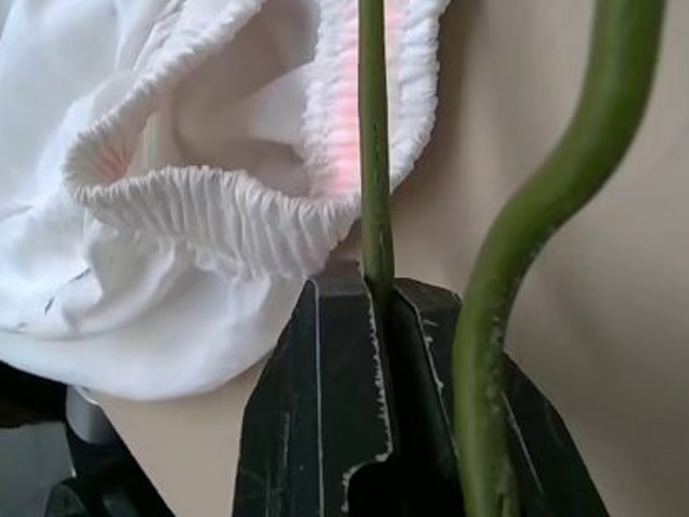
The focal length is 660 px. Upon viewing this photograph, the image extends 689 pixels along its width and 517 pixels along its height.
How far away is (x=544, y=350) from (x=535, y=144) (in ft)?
0.121

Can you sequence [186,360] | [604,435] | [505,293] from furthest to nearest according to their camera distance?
[186,360], [604,435], [505,293]

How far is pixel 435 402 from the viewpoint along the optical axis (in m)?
0.064

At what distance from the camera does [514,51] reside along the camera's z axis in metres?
0.121

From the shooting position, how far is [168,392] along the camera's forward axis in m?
0.172

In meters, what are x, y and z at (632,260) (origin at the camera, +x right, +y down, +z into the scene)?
(0.048, 0.000, 0.112)

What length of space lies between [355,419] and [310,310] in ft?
0.054

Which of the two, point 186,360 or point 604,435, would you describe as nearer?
point 604,435

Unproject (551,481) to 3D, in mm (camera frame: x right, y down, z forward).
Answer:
(19, 20, 61)

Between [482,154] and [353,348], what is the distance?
0.067 m

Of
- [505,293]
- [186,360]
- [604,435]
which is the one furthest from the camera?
[186,360]

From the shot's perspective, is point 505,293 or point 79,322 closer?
point 505,293

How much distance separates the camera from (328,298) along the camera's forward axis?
0.244 feet

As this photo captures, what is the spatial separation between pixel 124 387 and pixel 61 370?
32 millimetres

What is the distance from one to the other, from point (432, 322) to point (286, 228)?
5.1 cm

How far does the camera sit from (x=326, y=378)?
6.4 centimetres

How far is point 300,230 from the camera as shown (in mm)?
117

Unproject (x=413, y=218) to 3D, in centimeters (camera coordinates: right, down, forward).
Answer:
(1.4, -0.8, 13.2)

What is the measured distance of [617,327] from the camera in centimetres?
11.4

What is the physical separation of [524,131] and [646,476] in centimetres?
6.2

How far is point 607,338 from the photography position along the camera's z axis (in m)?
0.115

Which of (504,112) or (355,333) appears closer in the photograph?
(355,333)

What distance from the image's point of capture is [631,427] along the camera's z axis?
0.113 m
